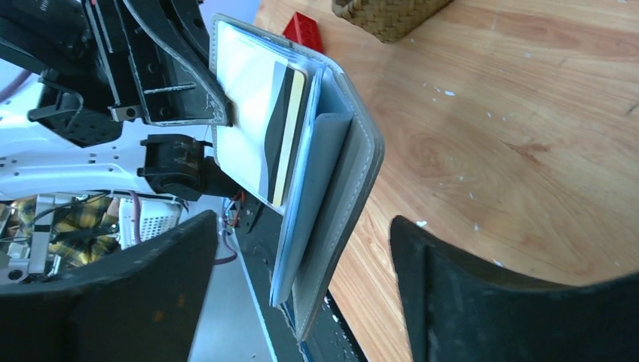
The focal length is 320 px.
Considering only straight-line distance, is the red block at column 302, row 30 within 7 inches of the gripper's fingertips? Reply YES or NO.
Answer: NO.
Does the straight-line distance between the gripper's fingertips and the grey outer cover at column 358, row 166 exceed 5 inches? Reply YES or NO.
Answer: NO.
